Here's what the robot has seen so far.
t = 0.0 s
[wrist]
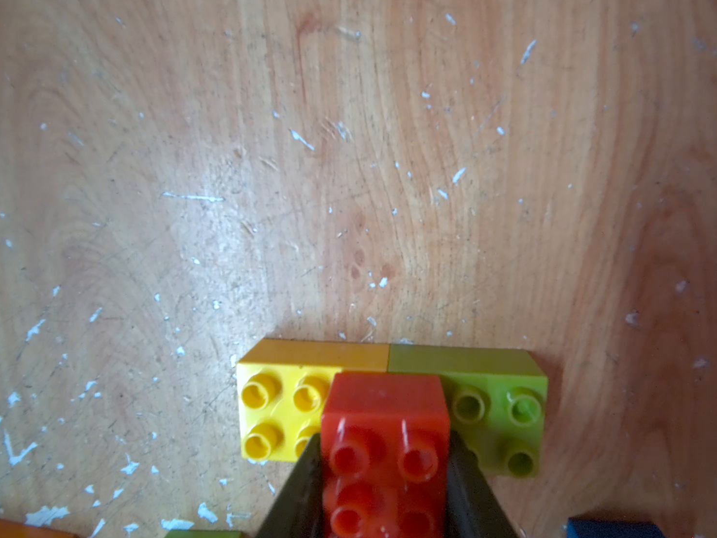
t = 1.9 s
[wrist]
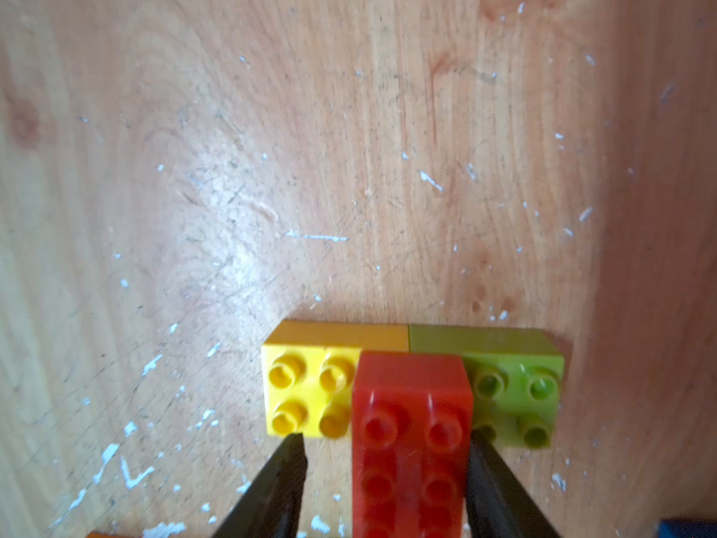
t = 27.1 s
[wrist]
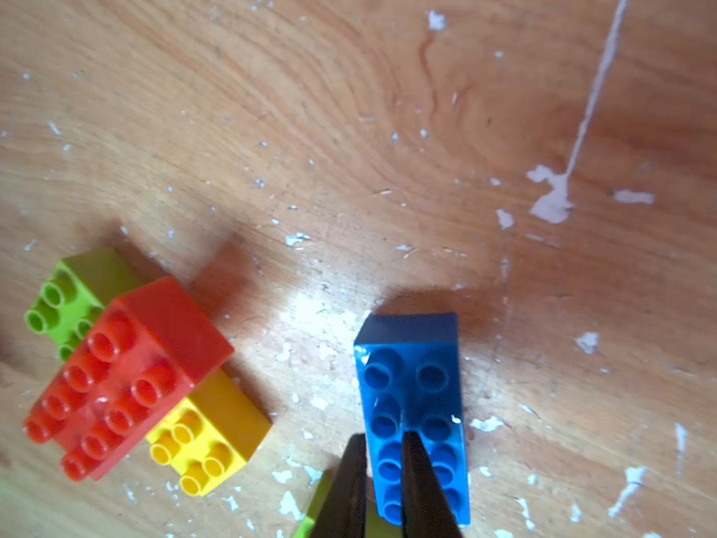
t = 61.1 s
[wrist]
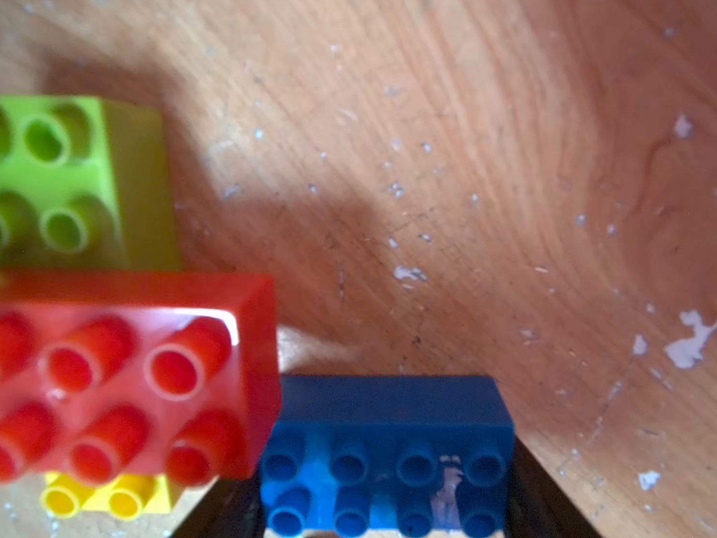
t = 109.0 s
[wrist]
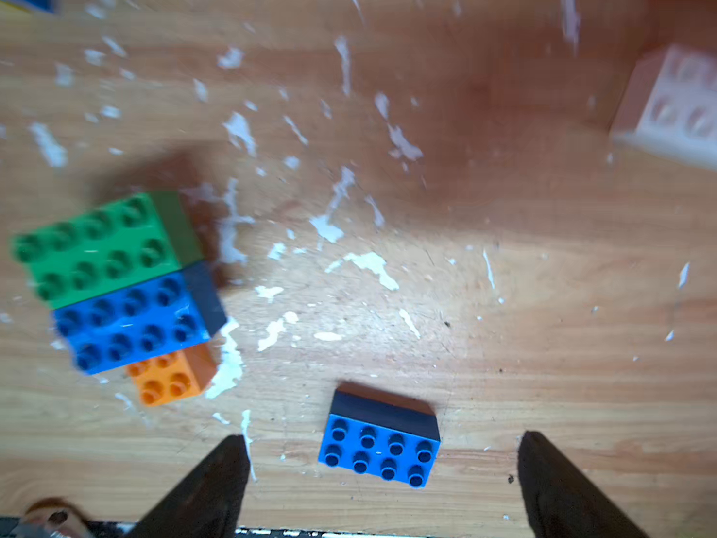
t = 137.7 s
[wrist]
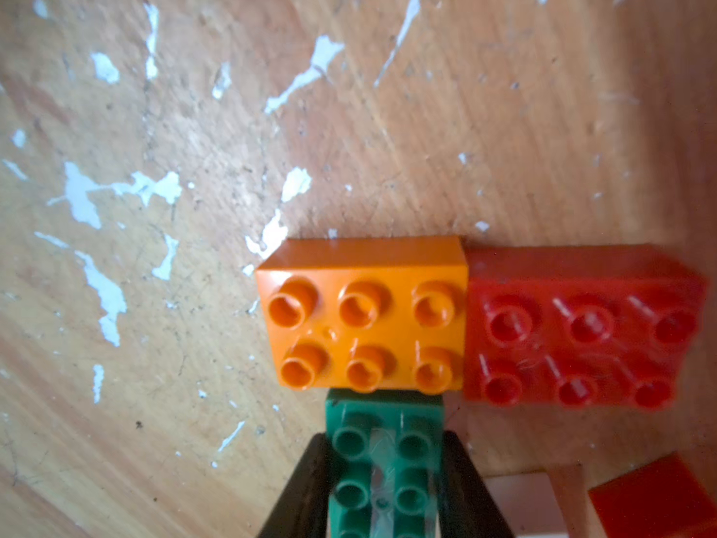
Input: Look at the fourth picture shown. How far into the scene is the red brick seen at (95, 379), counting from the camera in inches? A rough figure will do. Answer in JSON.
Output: {"value_in": 2}
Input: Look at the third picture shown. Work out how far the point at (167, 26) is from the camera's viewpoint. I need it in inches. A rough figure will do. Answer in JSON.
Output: {"value_in": 4}
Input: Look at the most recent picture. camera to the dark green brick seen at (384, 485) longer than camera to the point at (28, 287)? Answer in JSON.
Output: {"value": false}
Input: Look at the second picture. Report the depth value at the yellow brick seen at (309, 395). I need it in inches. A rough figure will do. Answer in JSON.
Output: {"value_in": 4}
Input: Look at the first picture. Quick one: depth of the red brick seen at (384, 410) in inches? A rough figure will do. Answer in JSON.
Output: {"value_in": 3}
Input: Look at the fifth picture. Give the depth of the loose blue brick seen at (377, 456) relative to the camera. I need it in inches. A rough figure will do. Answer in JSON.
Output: {"value_in": 7}
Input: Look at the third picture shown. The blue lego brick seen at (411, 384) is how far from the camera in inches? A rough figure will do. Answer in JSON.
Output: {"value_in": 4}
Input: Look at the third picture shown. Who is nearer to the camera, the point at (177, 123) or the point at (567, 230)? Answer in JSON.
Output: {"value": "point at (567, 230)"}
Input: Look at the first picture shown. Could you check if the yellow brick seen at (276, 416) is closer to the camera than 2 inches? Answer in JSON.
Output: {"value": false}
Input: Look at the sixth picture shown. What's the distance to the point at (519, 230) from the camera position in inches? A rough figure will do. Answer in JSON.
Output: {"value_in": 3}
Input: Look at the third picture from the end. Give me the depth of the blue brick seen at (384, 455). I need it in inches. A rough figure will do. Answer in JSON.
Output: {"value_in": 3}
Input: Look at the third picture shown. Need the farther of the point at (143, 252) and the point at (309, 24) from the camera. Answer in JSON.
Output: {"value": "point at (143, 252)"}
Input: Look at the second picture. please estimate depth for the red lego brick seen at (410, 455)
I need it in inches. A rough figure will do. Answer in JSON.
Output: {"value_in": 4}
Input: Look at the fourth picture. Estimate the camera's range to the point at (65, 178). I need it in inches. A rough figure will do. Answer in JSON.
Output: {"value_in": 3}
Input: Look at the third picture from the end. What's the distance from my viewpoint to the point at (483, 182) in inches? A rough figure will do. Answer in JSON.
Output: {"value_in": 3}
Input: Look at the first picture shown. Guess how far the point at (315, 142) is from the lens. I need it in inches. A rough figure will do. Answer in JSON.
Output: {"value_in": 4}
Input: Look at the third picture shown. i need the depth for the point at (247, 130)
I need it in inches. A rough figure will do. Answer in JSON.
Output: {"value_in": 4}
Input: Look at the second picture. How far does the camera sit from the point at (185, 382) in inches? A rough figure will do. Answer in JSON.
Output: {"value_in": 5}
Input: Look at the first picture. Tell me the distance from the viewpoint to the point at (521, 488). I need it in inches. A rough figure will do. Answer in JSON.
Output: {"value_in": 5}
